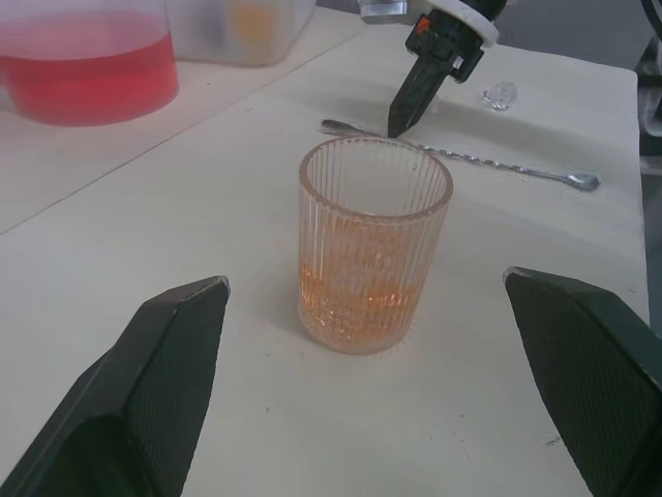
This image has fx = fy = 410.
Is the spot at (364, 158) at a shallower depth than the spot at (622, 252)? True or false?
true
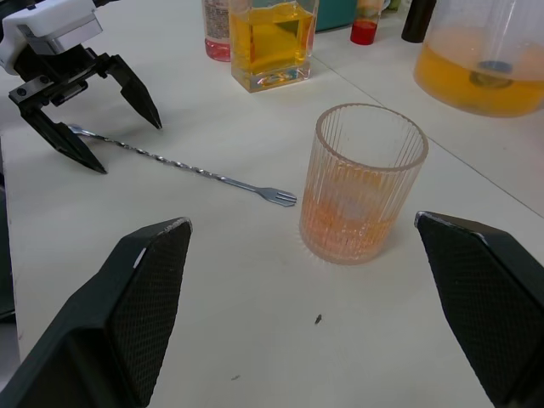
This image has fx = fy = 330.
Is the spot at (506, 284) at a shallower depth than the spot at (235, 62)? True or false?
true
